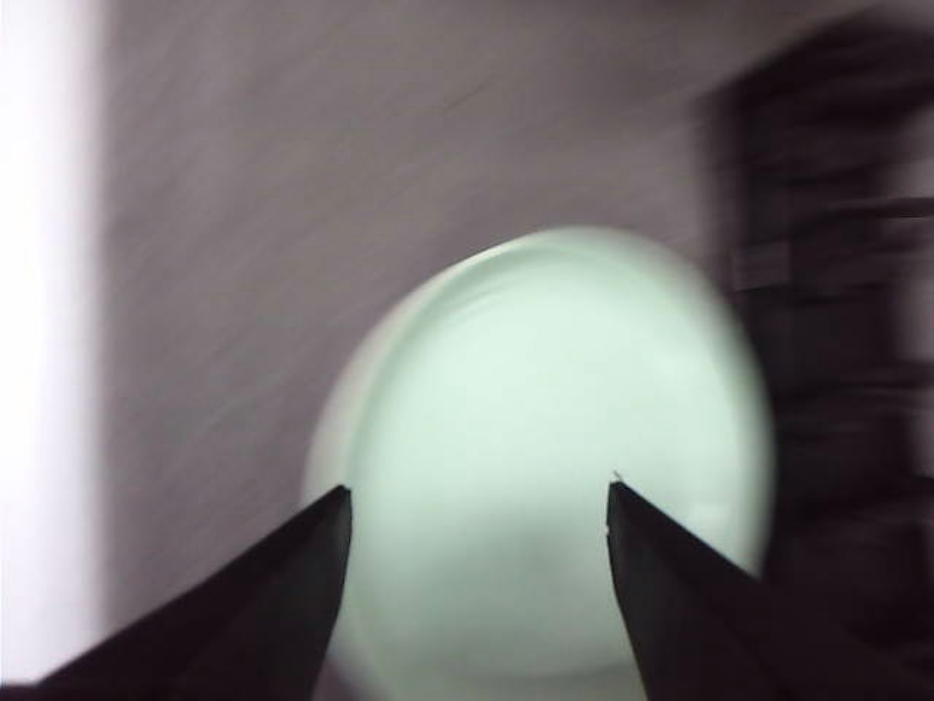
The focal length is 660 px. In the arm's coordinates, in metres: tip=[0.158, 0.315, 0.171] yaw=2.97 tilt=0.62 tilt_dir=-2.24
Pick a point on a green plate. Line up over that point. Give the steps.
Green plate: pixel (562, 454)
Spot straight below the gripper: (363, 479)
Gap right in the picture ≈ 0.088 m
Gap up in the picture ≈ 0.010 m
Picture right, in the arm's axes = (cos(yaw), sin(yaw)) = (cos(2.97), sin(2.97)) = (-0.985, 0.171)
Picture up, in the arm's axes = (-sin(yaw), cos(yaw)) = (-0.171, -0.985)
Move = gap right × picture right + gap up × picture up = 0.088 × (-0.985, 0.171) + 0.010 × (-0.171, -0.985) = (-0.088, 0.005) m
Target = tip + move = (0.158, 0.315) + (-0.088, 0.005) = (0.070, 0.320) m
Distance to move = √((-0.088)² + 0.005²) = 0.088 m
Lined up already (within 0.02 m)? 0.088 ≥ 0.02, so no
